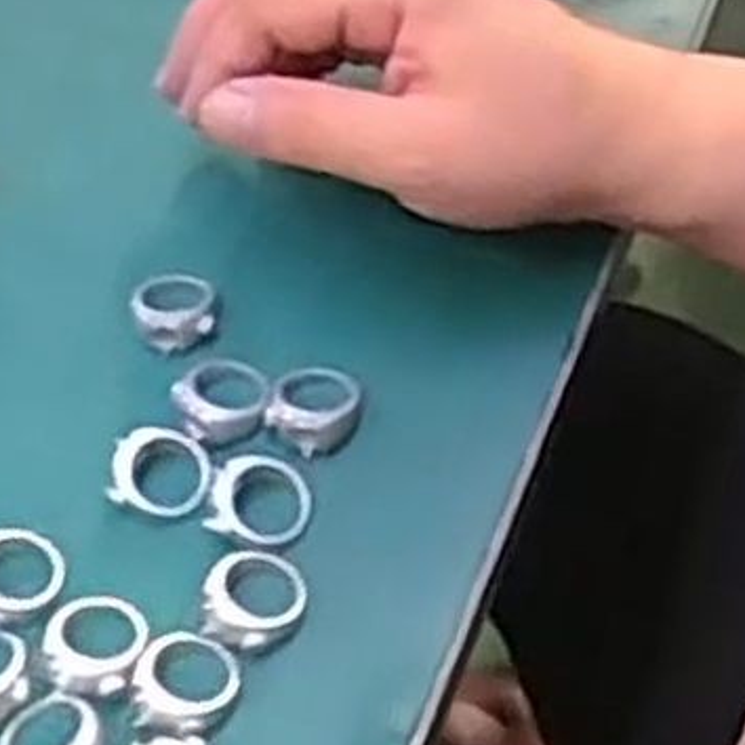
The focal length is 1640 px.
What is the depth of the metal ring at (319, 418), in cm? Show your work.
Opposite edges: (264, 413), (362, 412)
Real size ≈ 2.3 cm
Size in pixels = √((362 − 264)² + (413 − 412)²) = 98 px
Distance from the camera = focal length × real size / size in pixels = 1640 × 2.3 / 98 = 38.5 cm
